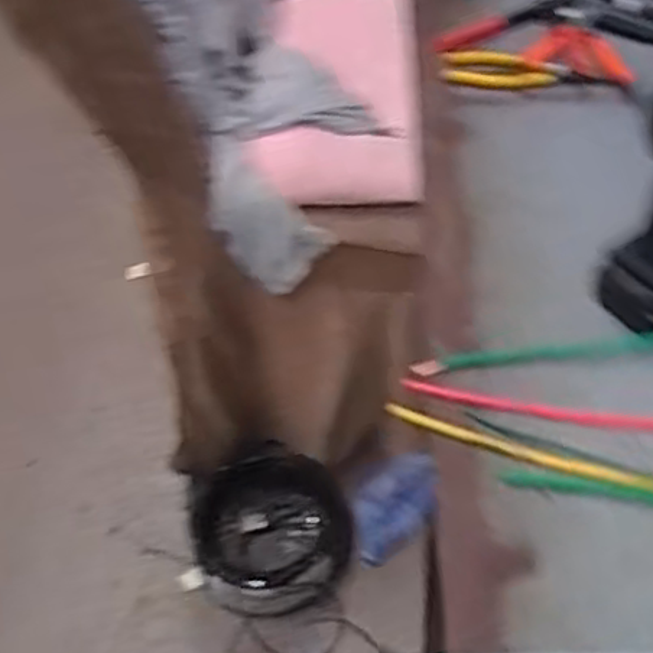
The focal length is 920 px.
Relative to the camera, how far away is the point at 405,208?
99.3 centimetres

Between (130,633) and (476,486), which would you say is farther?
(130,633)

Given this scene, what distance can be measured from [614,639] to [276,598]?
0.695m

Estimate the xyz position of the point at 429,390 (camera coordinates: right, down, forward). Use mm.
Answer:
(73, 43, 644)

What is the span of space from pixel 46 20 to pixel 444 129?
36.4cm

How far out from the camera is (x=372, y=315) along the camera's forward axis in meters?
1.092

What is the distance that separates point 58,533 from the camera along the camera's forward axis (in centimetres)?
126.6

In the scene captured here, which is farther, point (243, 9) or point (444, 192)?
point (243, 9)

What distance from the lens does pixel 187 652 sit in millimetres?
1197

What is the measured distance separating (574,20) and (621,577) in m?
0.590

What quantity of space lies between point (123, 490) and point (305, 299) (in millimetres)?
414

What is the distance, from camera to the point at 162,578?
1.252 m

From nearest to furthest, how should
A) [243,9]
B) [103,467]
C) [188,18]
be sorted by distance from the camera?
[188,18] → [243,9] → [103,467]

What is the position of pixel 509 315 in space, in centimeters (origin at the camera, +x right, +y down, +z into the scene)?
(14.3, -0.9, 70.6)

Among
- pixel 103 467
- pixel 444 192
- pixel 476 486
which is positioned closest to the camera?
pixel 476 486

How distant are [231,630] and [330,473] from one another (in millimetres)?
212

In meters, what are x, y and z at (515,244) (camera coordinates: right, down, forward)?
(0.154, -0.066, 0.729)

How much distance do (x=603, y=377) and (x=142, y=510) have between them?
81.2 centimetres

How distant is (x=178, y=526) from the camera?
1.276 metres

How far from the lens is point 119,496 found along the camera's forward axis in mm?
1316

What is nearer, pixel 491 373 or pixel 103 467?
pixel 491 373

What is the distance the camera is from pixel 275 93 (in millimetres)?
1060

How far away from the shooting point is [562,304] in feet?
2.306
